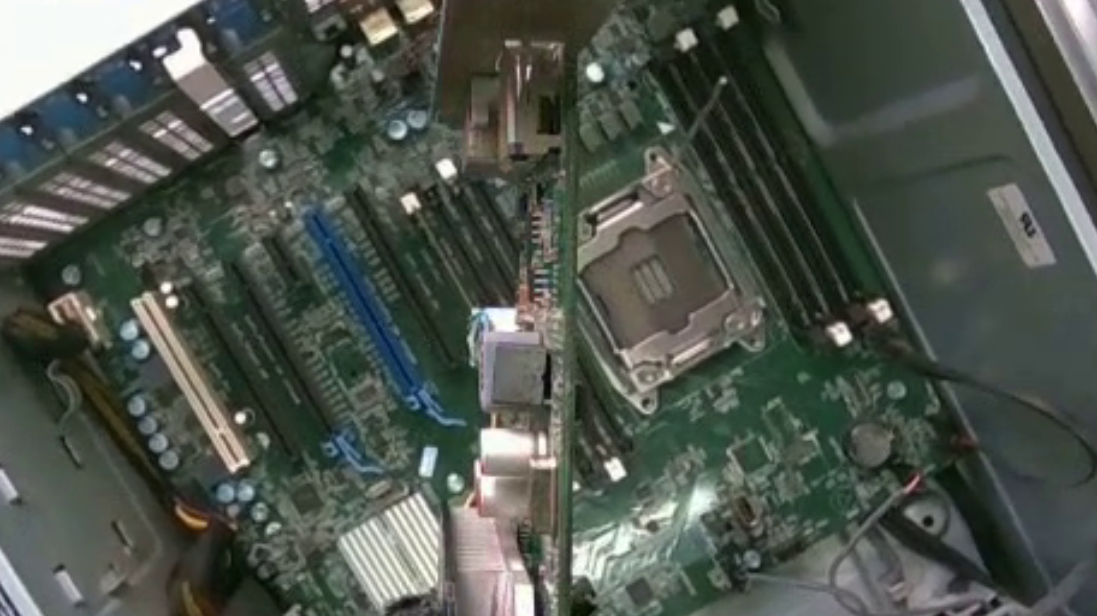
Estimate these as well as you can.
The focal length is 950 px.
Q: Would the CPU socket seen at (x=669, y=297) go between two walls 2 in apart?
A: nope
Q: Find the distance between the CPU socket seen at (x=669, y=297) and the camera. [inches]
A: The CPU socket seen at (x=669, y=297) sits about 16.6 in away.
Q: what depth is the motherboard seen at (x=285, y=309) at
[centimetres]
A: I'd estimate 41.9 cm.
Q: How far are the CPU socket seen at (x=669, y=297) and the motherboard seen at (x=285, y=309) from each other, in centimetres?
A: 17.1 cm
